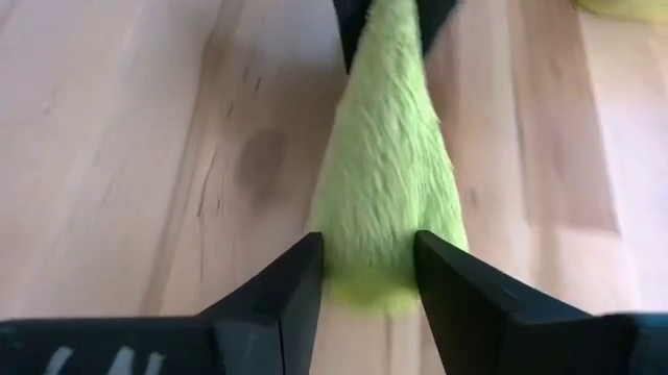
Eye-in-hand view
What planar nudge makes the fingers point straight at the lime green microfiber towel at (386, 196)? 0.5 cm right and 1.8 cm up
